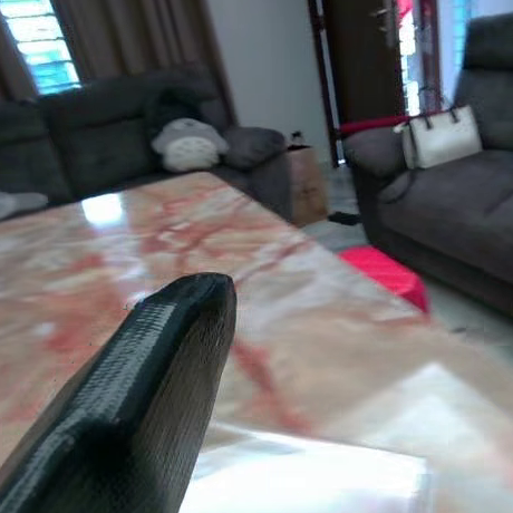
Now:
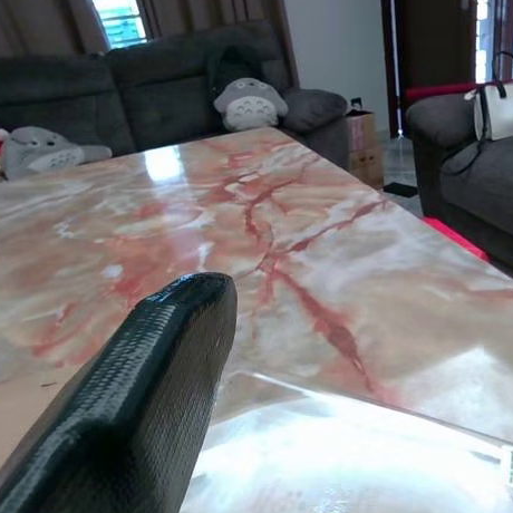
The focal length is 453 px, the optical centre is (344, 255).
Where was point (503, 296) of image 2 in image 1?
[405, 324]
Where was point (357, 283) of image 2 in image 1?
[277, 322]
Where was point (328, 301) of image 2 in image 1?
[249, 340]
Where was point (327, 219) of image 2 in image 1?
[253, 262]
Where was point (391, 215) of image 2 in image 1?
[311, 255]
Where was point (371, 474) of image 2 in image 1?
[278, 492]
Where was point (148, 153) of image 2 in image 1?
[82, 204]
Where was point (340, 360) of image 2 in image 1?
[257, 395]
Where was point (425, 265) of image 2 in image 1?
[338, 301]
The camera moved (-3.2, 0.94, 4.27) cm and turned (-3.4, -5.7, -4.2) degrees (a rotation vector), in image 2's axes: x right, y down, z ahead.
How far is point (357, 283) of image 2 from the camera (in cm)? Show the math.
Same point in image 1: (277, 322)
Lens distortion: small
Without the rotation = (277, 322) rotated by (3.4, 5.7, 4.2) degrees = (319, 291)
Parallax in x = 319 − 357 = -38 px
Pixels from centre = 319 − 344 = -25 px
Depth = (focal length × move right − pixels from centre × move ahead) / parallax = (453 × (-3.2) − (-25) × 4.27) / (-38) = (-1449.6 − (-106.75)) / (-38) = -1342.85 / (-38) = 35.3 cm
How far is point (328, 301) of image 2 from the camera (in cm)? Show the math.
Same point in image 1: (249, 340)
Lens distortion: small
Without the rotation = (249, 340) rotated by (3.4, 5.7, 4.2) degrees = (291, 306)
Parallax in x = 291 − 328 = -37 px
Pixels from centre = 291 − 344 = -53 px
Depth = (focal length × move right − pixels from centre × move ahead) / parallax = (453 × (-3.2) − (-53) × 4.27) / (-37) = (-1449.6 − (-226.31)) / (-37) = -1223.29 / (-37) = 33.1 cm
